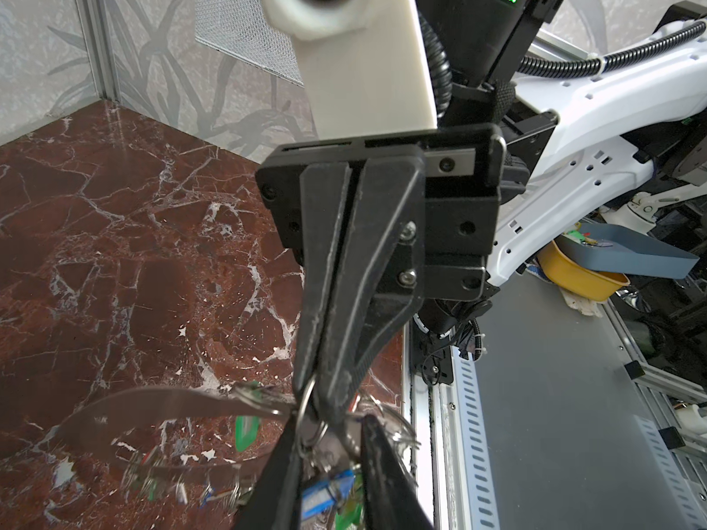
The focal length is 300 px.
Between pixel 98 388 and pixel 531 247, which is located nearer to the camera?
pixel 98 388

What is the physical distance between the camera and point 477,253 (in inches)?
5.42

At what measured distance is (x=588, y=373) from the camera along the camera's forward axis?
1.994 ft

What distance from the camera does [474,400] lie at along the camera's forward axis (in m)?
0.473

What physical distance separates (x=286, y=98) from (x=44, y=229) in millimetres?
471

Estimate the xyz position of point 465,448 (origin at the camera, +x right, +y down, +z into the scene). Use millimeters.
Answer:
(152, 233, 419)

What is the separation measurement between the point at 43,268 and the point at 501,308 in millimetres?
756

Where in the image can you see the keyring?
[167, 399]

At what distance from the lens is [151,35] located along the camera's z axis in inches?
22.53

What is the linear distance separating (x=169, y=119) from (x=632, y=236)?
115.2cm

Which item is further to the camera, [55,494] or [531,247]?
[531,247]

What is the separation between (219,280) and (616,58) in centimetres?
48.1

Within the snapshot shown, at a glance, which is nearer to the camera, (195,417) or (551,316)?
(195,417)

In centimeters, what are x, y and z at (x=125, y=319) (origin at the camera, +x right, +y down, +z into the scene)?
(-28.6, 6.3, 35.4)

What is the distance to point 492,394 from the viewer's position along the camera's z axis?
0.493m

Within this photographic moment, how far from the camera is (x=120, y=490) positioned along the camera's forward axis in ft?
0.863

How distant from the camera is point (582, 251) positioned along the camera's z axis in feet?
2.166

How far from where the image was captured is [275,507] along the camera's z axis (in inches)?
2.39
